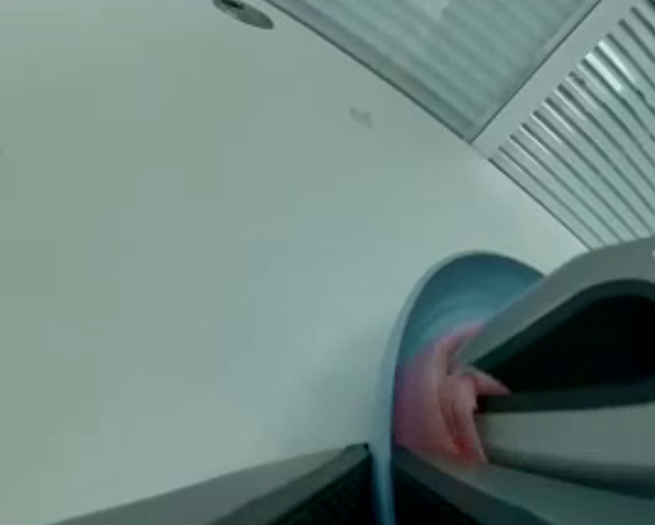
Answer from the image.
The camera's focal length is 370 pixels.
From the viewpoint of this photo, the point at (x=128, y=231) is 132 millimeters away.
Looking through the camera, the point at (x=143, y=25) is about 230 millimeters away.
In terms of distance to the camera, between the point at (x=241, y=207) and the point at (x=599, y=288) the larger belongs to the point at (x=241, y=207).
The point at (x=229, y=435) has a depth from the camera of 106 millimeters.
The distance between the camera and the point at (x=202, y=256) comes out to 142 millimeters.
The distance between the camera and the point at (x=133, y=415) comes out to 96 millimeters.
